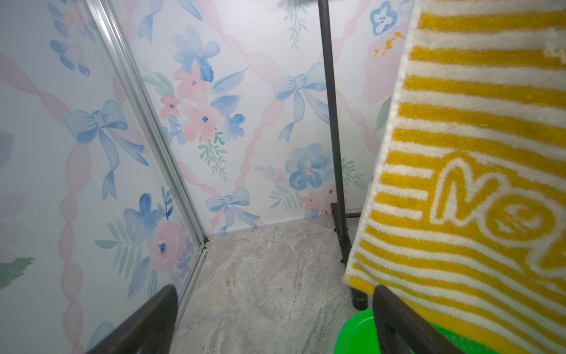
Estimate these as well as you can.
1. tcp to the green basket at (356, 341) along the approach axis, how far
Give it in cm. Digits only.
7.5
2. How far left or right should I steer the arm to line up with the green basket (cm)?
right: 9.8
3. In the gripper's frame of reference, is the green basket up or down from the jaws' axis, and how much (cm)?
down: 19.4
